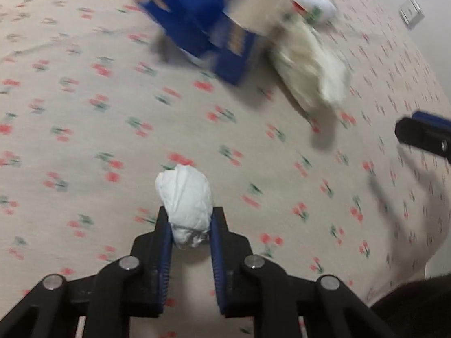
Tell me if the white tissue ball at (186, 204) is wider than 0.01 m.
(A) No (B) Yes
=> B
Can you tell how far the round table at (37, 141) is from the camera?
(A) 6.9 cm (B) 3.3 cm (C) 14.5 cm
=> C
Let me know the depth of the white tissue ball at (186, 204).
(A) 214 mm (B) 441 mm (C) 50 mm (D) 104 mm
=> D
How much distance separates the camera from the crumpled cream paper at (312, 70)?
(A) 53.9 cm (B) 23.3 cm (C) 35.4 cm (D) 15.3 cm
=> D
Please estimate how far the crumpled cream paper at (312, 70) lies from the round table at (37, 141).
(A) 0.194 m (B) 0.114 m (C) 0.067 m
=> A
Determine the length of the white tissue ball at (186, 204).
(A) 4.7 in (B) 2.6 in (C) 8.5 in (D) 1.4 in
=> D
